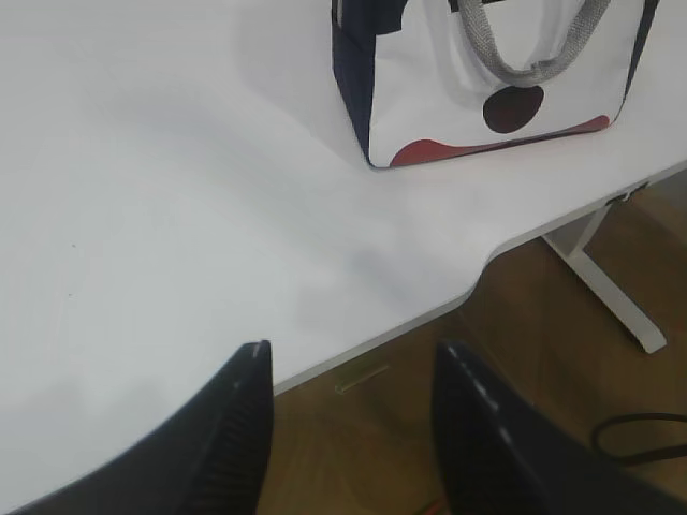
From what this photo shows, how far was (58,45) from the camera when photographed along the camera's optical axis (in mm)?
578

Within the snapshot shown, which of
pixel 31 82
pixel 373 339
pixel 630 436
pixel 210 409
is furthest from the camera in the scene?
pixel 630 436

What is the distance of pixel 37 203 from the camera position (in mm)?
438

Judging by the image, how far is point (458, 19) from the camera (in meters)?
0.383

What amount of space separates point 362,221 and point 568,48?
0.198 metres

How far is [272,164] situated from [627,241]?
1.279 m

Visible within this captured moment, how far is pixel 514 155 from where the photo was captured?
481 mm

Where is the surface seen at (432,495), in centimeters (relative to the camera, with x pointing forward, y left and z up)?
(102.2, -16.9, -49.0)

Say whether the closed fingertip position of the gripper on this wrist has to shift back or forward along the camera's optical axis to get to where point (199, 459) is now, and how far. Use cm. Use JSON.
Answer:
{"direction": "back", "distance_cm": 4.8}

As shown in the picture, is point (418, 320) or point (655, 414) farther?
point (655, 414)

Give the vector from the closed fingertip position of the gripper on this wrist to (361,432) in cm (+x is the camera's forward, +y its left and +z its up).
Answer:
(96.9, -3.3, -36.4)

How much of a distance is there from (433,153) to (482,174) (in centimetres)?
5.0

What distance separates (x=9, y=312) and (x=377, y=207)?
282 millimetres

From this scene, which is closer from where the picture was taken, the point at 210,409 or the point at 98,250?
the point at 210,409

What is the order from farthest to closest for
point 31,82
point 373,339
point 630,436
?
1. point 630,436
2. point 31,82
3. point 373,339

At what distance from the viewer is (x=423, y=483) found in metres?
1.035

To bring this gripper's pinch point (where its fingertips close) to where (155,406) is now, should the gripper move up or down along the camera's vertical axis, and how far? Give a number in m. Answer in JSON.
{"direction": "down", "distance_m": 0.073}

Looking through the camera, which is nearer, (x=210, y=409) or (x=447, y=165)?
(x=210, y=409)

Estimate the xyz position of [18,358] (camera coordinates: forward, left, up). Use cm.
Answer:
(35.4, 21.6, -7.9)

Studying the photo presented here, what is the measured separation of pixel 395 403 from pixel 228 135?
0.807 meters

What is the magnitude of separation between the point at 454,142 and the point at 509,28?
0.095m

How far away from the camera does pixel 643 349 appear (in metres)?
1.235

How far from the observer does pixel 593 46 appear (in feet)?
1.390

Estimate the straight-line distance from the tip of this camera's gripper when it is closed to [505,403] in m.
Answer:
0.041

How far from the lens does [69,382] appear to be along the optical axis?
344 mm

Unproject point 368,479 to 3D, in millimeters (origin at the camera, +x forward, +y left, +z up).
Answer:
(1037, -48, -466)

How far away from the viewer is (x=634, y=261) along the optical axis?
1400 millimetres
